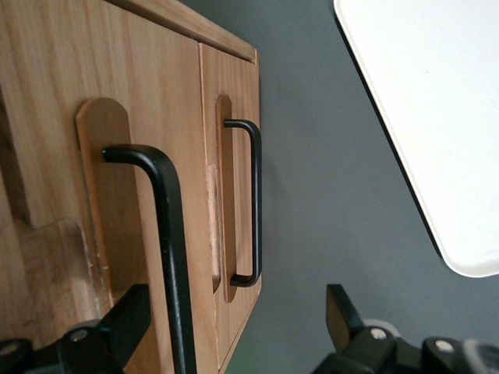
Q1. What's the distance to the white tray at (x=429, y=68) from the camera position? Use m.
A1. 0.325 m

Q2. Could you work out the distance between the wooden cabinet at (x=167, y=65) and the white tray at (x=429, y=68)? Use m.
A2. 0.288 m

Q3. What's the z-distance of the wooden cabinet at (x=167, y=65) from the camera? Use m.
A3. 0.187 m

